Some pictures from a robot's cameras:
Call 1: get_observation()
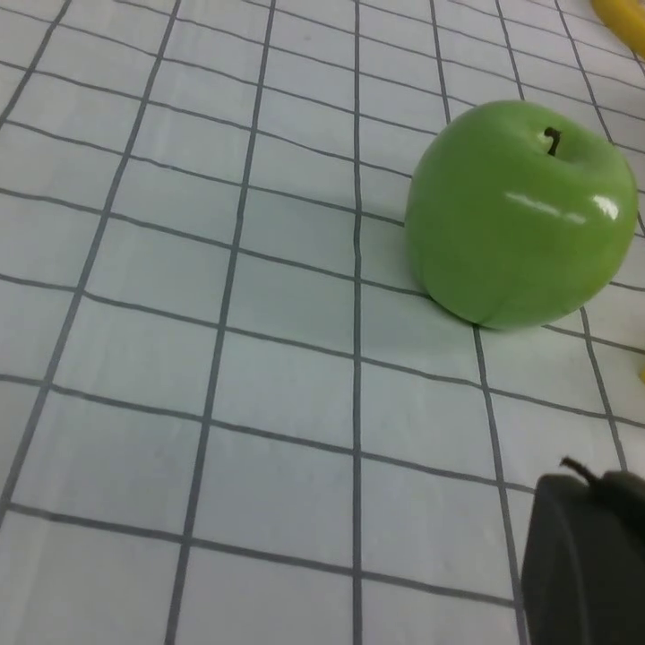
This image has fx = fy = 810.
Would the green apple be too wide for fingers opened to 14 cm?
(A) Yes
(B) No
B
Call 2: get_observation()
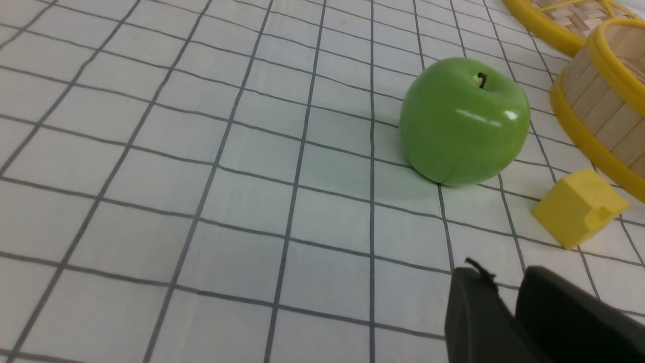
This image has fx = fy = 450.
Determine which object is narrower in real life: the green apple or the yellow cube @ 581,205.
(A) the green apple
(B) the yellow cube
B
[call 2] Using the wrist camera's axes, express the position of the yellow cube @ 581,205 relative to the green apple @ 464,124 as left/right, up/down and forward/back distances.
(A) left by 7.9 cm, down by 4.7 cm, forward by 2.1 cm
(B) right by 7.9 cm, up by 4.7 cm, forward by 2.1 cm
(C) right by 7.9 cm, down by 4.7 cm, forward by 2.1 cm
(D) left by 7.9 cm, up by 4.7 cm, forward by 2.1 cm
C
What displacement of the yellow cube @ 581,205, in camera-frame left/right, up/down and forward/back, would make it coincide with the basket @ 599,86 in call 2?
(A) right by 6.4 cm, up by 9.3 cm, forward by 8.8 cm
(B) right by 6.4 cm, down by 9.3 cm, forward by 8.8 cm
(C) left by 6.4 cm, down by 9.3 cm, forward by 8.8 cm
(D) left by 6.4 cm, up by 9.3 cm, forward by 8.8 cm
A
